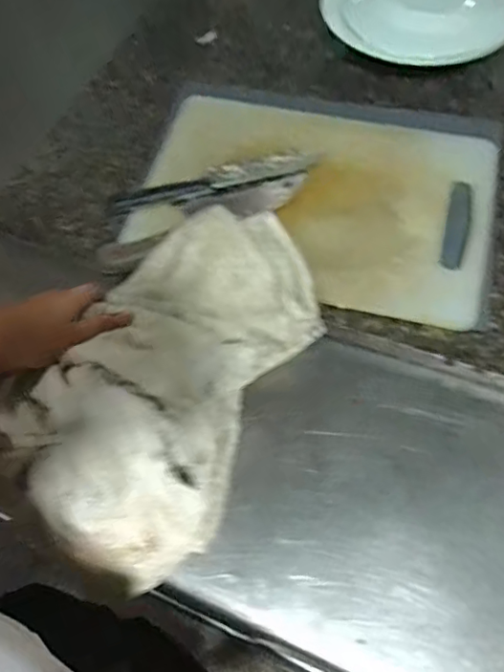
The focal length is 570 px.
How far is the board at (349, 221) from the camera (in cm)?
58.2
